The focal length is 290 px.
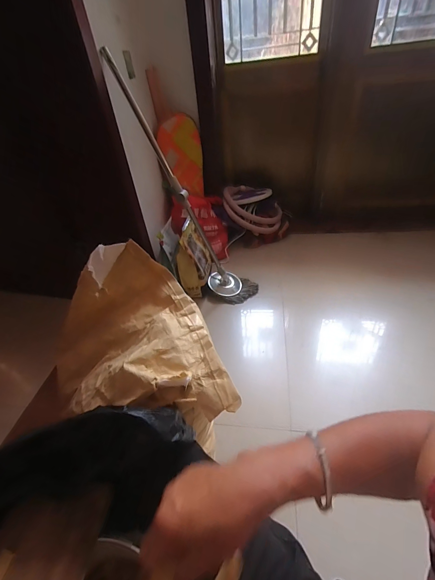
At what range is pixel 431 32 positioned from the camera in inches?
50.11

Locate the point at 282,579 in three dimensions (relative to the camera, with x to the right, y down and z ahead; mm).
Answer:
(86, 384, 378)

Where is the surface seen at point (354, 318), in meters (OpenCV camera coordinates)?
(1.138, 0.239, 2.372)

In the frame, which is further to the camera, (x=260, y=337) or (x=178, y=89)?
(x=260, y=337)

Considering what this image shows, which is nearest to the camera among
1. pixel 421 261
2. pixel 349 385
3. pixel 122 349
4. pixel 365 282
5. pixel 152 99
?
pixel 122 349

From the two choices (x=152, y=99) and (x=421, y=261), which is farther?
(x=421, y=261)

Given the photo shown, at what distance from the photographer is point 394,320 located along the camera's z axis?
221.0 centimetres

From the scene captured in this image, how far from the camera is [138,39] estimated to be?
115.2 centimetres

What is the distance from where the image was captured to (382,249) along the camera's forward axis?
6.514 feet

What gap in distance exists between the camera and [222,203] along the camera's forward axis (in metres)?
1.680

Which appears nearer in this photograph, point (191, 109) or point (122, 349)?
point (122, 349)

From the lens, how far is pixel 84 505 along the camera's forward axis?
0.452m

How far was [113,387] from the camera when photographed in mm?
509

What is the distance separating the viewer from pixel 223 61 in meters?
1.455

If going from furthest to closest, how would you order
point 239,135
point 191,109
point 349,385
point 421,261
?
point 349,385 > point 421,261 > point 239,135 > point 191,109

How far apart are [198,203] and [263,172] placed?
0.562 meters

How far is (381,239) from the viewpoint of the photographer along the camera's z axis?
1946mm

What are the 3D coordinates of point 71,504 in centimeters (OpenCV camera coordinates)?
(-23.2, 34.1, 45.5)

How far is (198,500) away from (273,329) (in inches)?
98.80

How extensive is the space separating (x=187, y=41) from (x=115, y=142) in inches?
29.28

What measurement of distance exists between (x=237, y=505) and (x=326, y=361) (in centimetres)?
263.0

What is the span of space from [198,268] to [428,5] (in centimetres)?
148.0

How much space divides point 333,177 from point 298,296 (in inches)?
39.27
